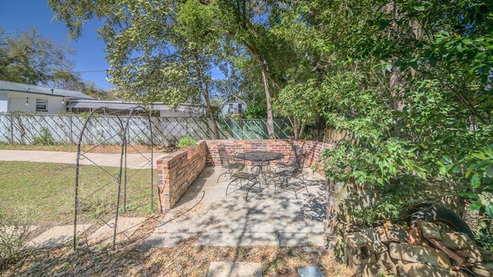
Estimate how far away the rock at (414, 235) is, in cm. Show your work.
Opposite edges: (415, 226), (415, 244)
Real span ≈ 18.2 cm
Span in the image = 244 - 226 = 18 px
Focal length ≈ 210 px
Depth = focal length * real span / span in the image = 210 * 18.2 / 18 = 212.3 cm
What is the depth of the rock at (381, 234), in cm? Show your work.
Opposite edges: (377, 226), (387, 242)
Real span ≈ 19.4 cm
Span in the image = sqrt((387 - 377)^2 + (242 - 226)^2) = 19 px
Depth = focal length * real span / span in the image = 210 * 19.4 / 19 = 214.4 cm
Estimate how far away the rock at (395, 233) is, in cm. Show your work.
Opposite edges: (385, 232), (407, 232)
Real span ≈ 22.5 cm
Span in the image = 407 - 385 = 22 px
Depth = focal length * real span / span in the image = 210 * 22.5 / 22 = 214.8 cm
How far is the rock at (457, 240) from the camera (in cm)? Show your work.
Opposite edges: (441, 236), (474, 244)
Real span ≈ 32.0 cm
Span in the image = sqrt((474 - 441)^2 + (244 - 236)^2) = 34 px
Depth = focal length * real span / span in the image = 210 * 32.0 / 34 = 197.6 cm
